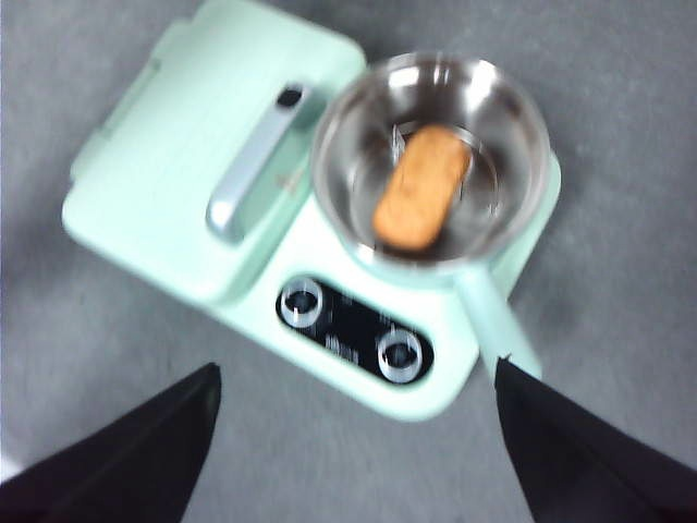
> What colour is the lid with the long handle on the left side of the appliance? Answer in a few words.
Pale mint green
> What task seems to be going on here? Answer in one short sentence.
The gripper seems to be putting a food-like item into a pot or taking it out.
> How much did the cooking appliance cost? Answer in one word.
Unknown
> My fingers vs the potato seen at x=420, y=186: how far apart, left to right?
That's 0.04 m right.
